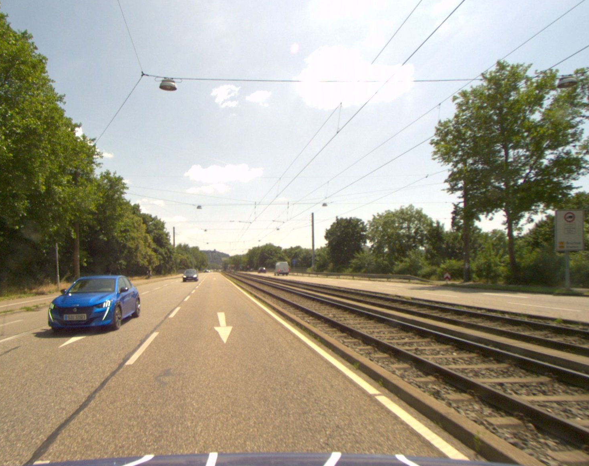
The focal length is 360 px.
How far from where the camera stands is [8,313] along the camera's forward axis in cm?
1226

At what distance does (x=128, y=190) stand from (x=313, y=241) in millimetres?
48577

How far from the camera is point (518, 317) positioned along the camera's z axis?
1171cm

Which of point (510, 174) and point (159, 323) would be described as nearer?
point (159, 323)

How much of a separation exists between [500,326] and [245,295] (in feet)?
38.5

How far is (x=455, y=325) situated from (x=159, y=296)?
641 inches

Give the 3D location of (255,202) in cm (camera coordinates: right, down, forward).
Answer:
(-386, -282, 3377)

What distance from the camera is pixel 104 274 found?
37.3 metres

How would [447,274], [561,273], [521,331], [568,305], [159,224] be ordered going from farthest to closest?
1. [159,224]
2. [447,274]
3. [561,273]
4. [568,305]
5. [521,331]

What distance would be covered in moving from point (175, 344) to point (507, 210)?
33.5m

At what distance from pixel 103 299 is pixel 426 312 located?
10716 millimetres

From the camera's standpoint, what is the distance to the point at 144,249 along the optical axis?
167ft

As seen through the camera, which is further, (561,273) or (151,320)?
(561,273)

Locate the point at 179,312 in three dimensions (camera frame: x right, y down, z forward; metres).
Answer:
(-4.33, 2.96, 12.84)

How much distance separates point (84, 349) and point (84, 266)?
111 ft

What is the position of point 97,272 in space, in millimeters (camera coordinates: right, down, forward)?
(-22085, 4195, 36780)

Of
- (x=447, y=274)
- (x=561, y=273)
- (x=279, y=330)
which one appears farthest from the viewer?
(x=447, y=274)

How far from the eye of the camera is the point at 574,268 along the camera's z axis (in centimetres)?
3068

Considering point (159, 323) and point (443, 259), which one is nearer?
point (159, 323)

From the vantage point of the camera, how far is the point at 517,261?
112ft

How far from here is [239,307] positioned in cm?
1406

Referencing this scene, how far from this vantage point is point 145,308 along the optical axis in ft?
47.5

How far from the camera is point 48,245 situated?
894 inches
